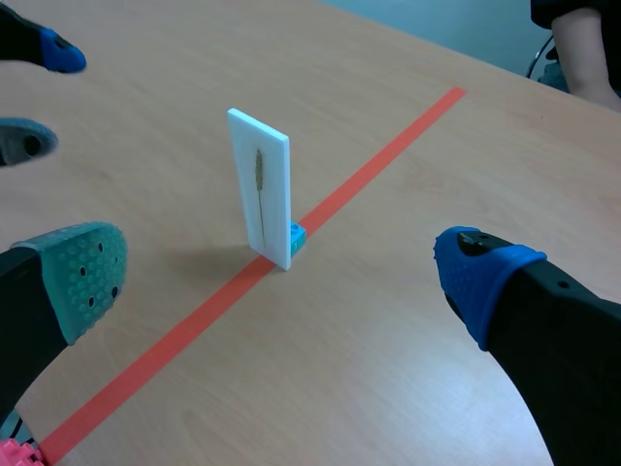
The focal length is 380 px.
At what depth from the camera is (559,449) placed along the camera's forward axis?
74 mm

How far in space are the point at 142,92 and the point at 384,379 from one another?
19.18 inches

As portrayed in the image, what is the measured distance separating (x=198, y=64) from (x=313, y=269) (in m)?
0.402

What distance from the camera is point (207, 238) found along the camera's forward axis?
371 millimetres

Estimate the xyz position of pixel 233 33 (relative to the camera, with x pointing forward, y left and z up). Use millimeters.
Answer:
(631, 140, 332)

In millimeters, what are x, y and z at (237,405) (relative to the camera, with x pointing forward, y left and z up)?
(279, 59, -129)

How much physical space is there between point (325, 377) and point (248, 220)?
144 mm

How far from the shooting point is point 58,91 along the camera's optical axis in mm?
528

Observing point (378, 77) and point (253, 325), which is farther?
point (378, 77)

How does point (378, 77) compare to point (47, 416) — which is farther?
point (378, 77)

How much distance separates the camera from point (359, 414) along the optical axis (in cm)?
27.7

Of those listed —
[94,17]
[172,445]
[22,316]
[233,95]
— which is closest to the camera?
[22,316]

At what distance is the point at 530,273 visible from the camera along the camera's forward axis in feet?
0.257

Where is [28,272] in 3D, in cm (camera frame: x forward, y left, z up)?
(8.1, 6.2, -0.9)

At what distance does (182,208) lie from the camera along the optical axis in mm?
396

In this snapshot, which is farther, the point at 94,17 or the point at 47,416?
the point at 94,17

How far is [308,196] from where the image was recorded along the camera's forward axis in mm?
406

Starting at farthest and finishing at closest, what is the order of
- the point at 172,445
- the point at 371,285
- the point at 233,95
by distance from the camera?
the point at 233,95
the point at 371,285
the point at 172,445

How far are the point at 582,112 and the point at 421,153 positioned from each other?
0.810 feet

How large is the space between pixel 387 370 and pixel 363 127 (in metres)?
0.300

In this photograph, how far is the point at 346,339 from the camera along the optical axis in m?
0.311

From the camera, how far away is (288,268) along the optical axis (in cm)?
35.1

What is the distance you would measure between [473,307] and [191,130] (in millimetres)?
451
